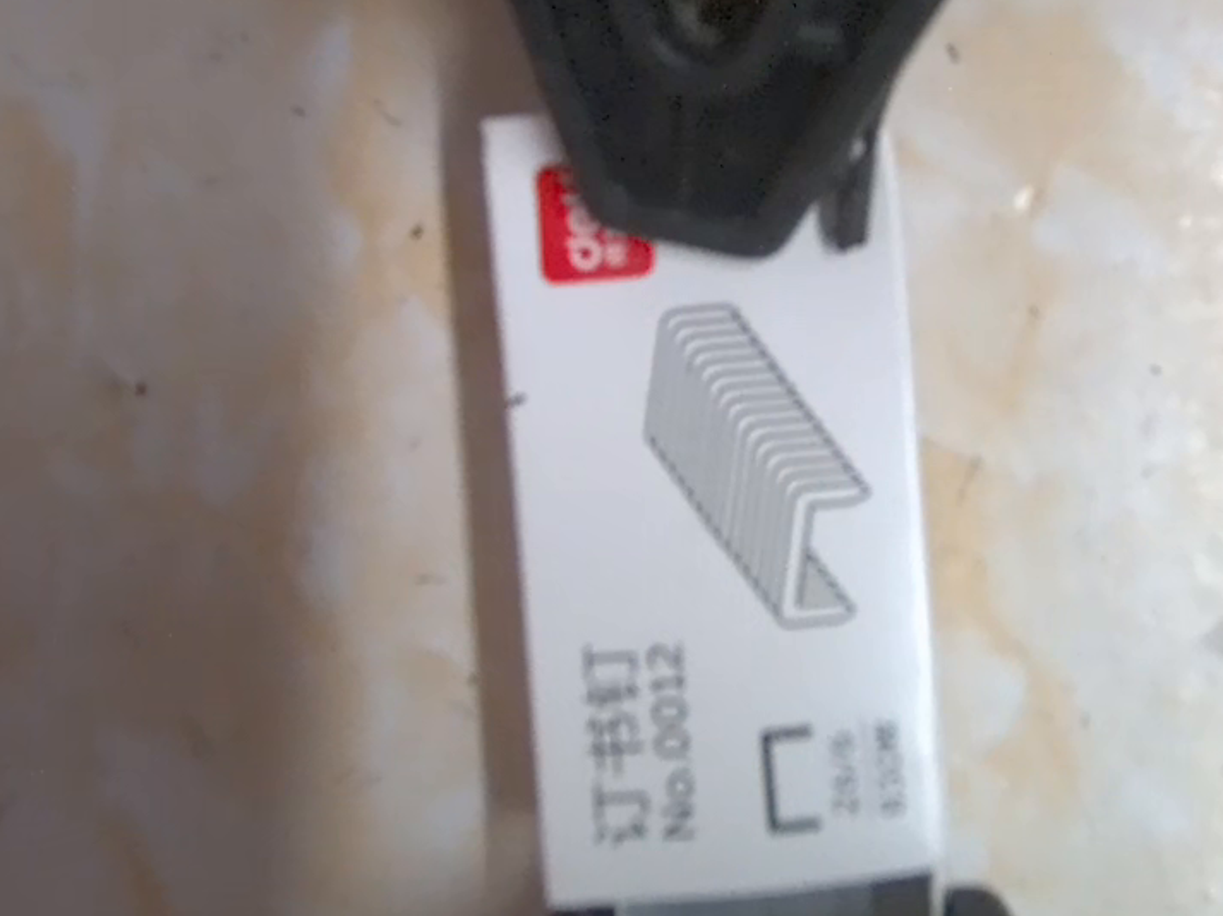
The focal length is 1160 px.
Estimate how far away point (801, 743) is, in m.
0.09
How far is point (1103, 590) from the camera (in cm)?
10.1
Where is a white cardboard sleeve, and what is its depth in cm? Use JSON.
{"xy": [710, 383], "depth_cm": 8.6}
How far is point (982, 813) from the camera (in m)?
0.10
